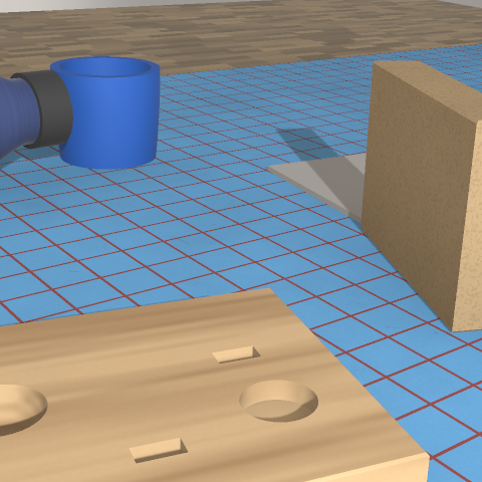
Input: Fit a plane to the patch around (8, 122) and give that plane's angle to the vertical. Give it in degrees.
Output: 5
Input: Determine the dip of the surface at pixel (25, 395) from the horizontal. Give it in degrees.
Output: 90
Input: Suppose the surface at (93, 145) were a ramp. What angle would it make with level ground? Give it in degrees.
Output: 85
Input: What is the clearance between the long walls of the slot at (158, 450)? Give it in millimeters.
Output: 4
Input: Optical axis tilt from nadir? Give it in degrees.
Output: 68
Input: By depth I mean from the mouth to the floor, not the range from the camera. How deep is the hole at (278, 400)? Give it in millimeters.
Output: 4
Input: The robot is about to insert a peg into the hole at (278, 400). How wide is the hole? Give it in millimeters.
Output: 14
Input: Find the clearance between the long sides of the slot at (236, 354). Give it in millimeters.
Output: 4
